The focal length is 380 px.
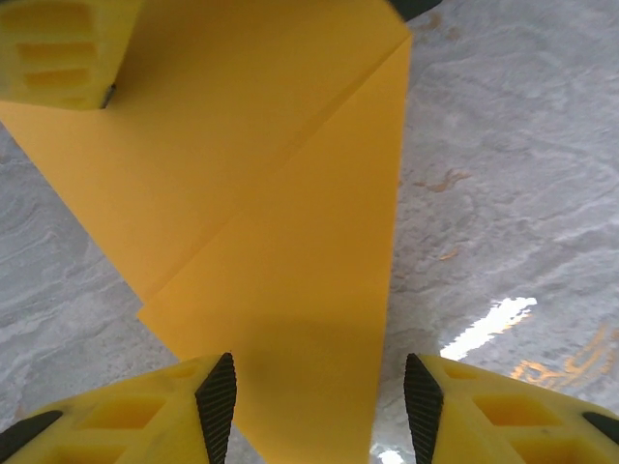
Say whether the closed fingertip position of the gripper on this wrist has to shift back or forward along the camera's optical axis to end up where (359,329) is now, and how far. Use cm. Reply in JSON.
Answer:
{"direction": "forward", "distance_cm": 2.2}

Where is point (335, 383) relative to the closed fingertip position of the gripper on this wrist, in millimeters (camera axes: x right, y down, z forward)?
(5, 11, 23)

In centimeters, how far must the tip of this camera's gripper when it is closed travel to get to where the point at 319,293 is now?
2.8

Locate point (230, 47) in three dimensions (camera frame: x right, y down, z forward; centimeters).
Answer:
(-2.4, -5.3, 10.9)

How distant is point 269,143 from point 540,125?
0.268ft

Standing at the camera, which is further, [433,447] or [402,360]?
[402,360]

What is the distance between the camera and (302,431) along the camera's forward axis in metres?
0.117

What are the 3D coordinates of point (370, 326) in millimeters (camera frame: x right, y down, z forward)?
(17, 28, 115)

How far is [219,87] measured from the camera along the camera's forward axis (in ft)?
0.364

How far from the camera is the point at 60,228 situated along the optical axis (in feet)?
0.390

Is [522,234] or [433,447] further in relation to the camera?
[522,234]

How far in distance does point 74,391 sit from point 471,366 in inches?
4.65

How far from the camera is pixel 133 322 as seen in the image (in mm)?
118

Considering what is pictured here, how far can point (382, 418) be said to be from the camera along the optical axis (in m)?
0.116

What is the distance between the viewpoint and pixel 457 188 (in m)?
0.115

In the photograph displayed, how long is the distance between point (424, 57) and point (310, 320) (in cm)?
8.7

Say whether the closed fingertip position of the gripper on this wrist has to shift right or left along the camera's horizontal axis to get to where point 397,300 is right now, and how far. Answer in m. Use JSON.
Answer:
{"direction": "right", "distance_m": 0.024}

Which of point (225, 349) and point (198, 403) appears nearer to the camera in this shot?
point (198, 403)

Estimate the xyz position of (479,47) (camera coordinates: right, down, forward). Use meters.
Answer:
(0.050, -0.056, 0.114)

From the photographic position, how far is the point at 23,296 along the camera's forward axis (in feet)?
0.392

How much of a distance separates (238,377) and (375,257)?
5.6cm

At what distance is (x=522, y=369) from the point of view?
0.114m

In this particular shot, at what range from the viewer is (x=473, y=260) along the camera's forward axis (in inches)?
4.51

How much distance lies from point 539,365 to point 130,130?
143mm

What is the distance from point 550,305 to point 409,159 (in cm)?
6.1
